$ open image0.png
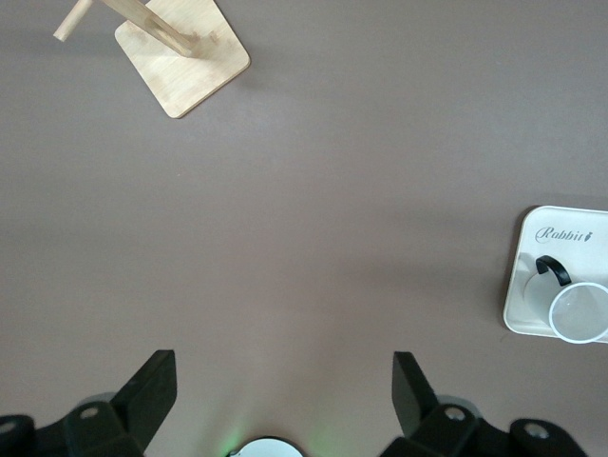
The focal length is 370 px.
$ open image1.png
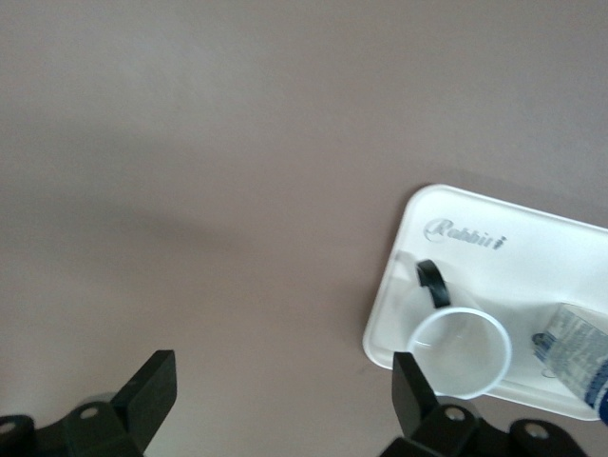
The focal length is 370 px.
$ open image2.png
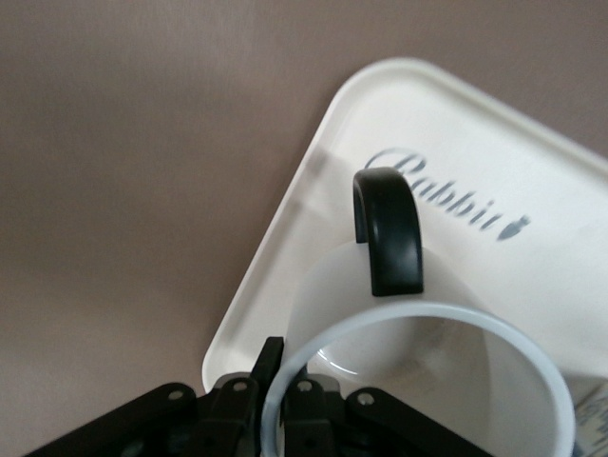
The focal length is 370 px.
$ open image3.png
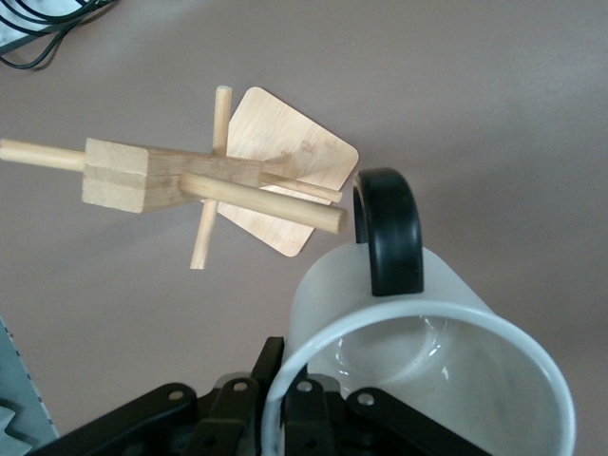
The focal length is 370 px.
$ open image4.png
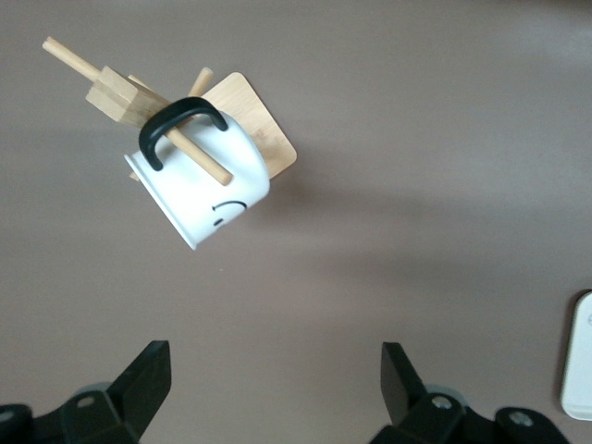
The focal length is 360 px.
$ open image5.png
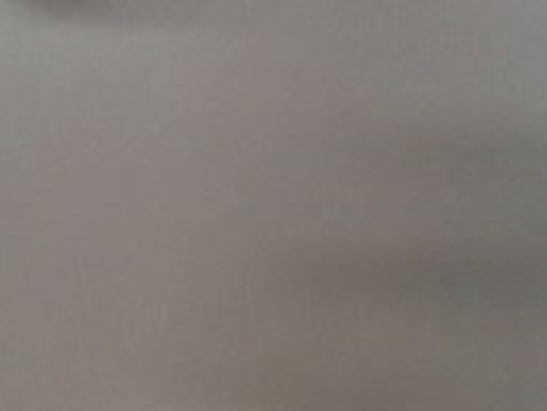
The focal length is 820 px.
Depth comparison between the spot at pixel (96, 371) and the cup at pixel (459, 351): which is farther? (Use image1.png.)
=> the spot at pixel (96, 371)
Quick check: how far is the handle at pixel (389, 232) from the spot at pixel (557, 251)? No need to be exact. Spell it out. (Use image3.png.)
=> forty-five centimetres
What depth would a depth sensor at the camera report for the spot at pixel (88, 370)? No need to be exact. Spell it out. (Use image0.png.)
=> seventy-one centimetres
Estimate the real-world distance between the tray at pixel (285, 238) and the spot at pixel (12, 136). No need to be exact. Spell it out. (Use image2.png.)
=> sixteen centimetres
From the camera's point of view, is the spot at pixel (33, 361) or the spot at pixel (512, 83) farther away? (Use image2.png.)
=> the spot at pixel (33, 361)
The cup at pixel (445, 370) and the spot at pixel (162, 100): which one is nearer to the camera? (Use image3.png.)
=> the cup at pixel (445, 370)
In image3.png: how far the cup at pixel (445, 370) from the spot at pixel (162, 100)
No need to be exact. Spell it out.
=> forty-six centimetres
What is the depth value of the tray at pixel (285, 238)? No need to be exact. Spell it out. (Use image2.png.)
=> twenty centimetres
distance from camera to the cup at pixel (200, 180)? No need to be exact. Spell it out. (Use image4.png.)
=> twenty-seven centimetres
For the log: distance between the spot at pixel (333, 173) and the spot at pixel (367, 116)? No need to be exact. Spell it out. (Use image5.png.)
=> five centimetres
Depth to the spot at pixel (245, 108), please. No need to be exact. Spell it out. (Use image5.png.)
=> sixty-one centimetres
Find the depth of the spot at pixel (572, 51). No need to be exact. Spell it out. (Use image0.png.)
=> fifty-four centimetres
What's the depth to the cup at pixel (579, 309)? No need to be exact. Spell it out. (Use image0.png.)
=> fifty-nine centimetres
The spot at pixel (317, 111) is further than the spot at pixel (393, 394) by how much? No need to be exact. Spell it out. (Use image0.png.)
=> forty-four centimetres
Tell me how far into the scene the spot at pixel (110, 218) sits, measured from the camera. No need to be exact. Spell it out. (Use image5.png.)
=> sixty-two centimetres
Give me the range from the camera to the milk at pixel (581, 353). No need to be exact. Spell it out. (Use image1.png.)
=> thirty-six centimetres
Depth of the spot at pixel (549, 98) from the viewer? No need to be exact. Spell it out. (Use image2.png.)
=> seventeen centimetres
